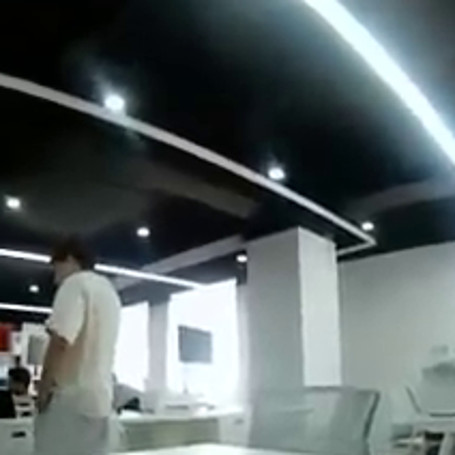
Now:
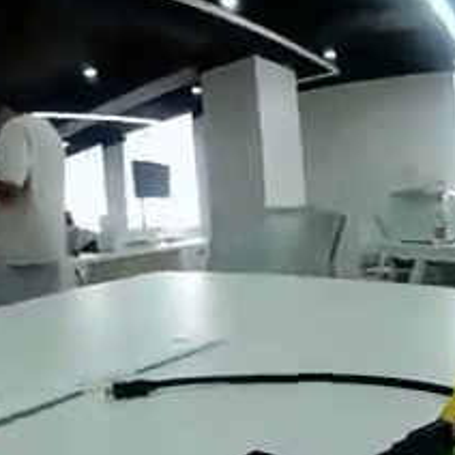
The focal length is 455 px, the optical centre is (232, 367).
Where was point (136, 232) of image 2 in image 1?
[177, 396]
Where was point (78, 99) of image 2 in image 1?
[131, 256]
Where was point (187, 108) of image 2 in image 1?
[232, 274]
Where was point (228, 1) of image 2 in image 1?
[275, 172]
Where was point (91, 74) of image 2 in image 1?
[143, 233]
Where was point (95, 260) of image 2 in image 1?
[138, 420]
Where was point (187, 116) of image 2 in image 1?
[232, 283]
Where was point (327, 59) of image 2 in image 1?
[365, 230]
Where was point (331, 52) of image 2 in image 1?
[369, 224]
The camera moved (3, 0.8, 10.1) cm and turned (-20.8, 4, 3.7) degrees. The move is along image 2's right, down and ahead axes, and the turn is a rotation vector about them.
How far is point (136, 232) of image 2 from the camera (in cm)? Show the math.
Match in image 1: (177, 396)
Lens distortion: too large to triangulate
Depth by eye ≈ 305.2 cm
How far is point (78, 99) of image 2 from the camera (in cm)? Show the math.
Match in image 1: (131, 256)
Lens distortion: too large to triangulate
Depth by eye ≈ 433.0 cm
